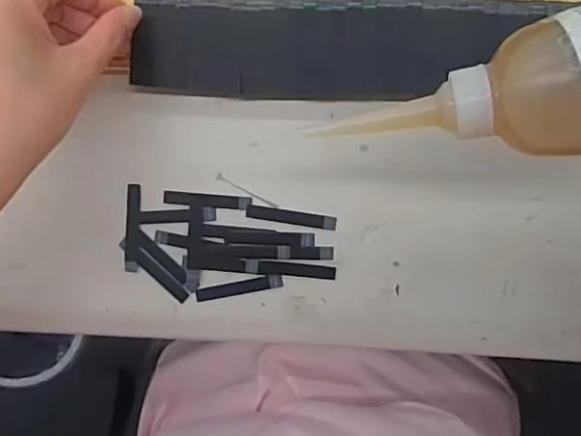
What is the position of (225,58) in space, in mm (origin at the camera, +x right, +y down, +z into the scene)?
(-41, -102, 350)

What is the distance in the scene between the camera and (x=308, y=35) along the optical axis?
0.344 m

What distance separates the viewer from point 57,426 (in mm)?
962

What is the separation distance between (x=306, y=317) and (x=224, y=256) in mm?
70

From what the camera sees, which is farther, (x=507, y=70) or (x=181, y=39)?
(x=181, y=39)

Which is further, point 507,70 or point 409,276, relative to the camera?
point 409,276

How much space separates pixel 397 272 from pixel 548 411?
30.8 cm

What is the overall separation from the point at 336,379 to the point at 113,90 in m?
0.269

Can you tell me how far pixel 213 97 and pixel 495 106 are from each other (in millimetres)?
200

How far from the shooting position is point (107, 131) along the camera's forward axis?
0.370 metres

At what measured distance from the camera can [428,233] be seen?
361 millimetres

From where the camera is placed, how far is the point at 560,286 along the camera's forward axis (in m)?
0.357

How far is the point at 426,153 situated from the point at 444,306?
10.2cm

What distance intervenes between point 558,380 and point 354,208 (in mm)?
330

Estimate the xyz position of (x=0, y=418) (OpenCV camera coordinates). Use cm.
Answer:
(-49.7, 34.3, 93.8)

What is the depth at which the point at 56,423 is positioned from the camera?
0.964m

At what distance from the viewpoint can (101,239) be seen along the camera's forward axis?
1.259 feet

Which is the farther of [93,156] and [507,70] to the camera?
[93,156]

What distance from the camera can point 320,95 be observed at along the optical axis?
0.352 m

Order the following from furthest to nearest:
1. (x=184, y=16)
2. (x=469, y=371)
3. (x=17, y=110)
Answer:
(x=469, y=371)
(x=184, y=16)
(x=17, y=110)

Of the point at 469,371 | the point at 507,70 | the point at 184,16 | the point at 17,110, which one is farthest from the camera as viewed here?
the point at 469,371

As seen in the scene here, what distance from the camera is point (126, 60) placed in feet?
1.166

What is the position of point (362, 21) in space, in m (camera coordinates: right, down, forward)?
(0.045, -0.121, 0.338)
